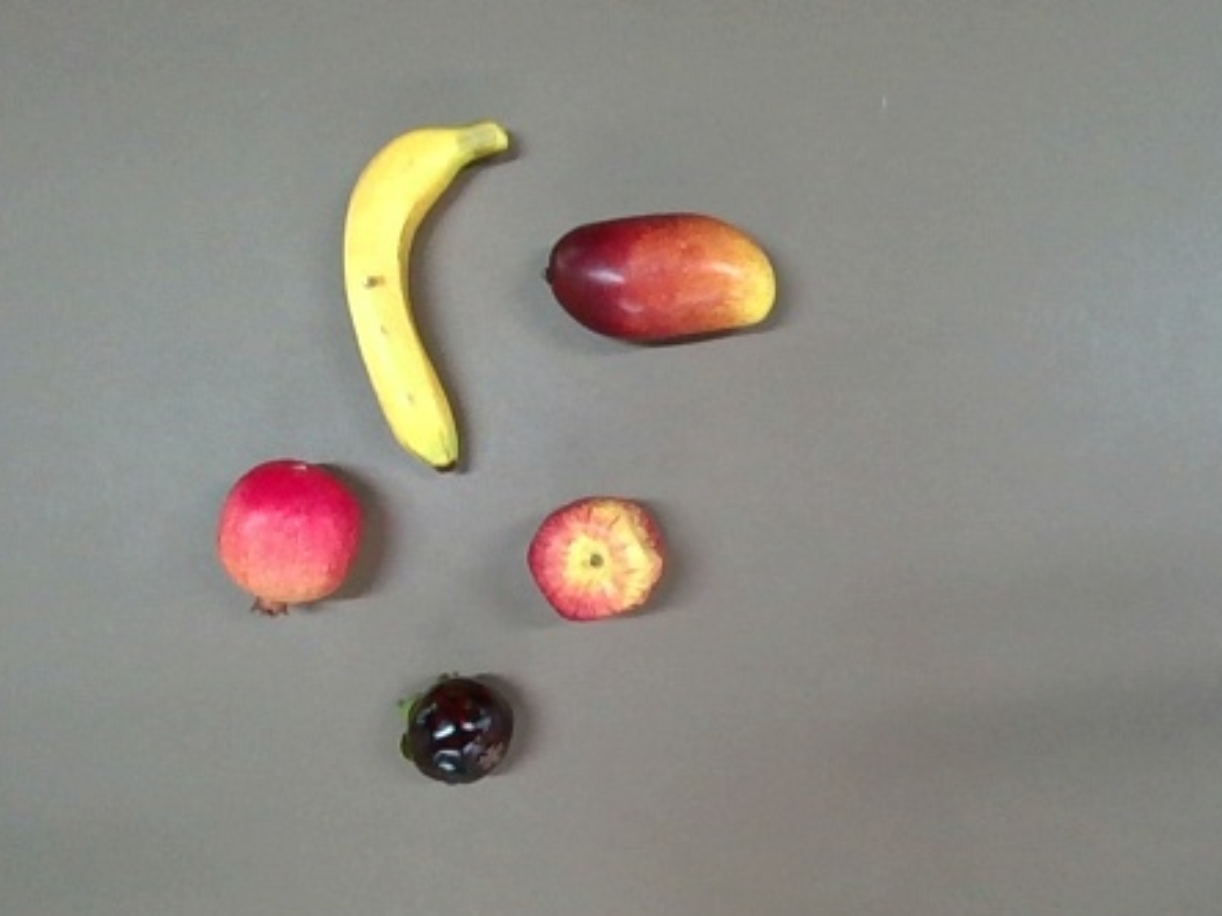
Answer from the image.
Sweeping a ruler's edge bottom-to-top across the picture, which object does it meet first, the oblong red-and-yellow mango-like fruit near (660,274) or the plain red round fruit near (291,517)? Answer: the plain red round fruit
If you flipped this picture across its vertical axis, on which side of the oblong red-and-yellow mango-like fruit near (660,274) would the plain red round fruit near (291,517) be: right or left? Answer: right
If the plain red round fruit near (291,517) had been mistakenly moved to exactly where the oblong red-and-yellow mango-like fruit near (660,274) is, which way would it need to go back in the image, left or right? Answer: left
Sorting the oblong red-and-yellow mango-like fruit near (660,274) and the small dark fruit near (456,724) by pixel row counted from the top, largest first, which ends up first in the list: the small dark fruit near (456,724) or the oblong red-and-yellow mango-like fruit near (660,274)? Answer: the small dark fruit
